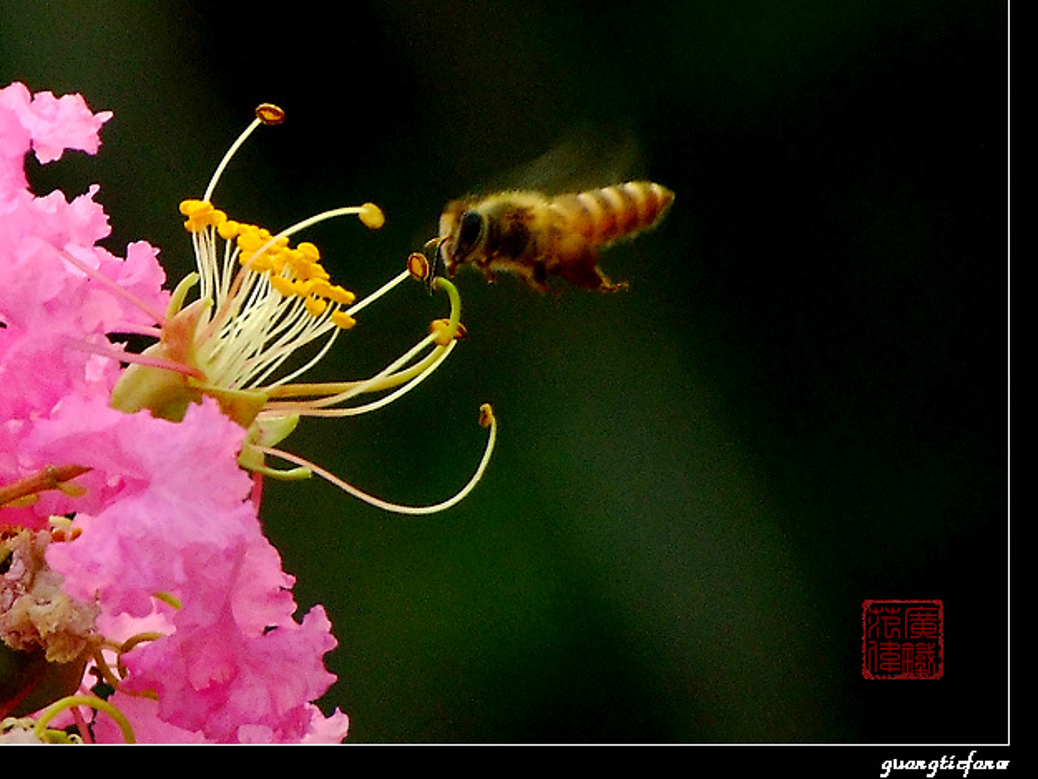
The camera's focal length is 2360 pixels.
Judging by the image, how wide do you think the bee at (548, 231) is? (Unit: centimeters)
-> 0.5 cm.
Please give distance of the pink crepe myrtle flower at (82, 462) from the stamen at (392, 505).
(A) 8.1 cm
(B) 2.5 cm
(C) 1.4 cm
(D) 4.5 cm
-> (B)
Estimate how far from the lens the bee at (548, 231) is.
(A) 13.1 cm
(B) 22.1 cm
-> (A)
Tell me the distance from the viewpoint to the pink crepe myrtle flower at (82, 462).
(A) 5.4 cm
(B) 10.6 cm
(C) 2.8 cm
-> (B)
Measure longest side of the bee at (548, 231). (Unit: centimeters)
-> 1.4 cm.
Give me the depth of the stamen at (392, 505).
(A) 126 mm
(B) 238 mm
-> (A)
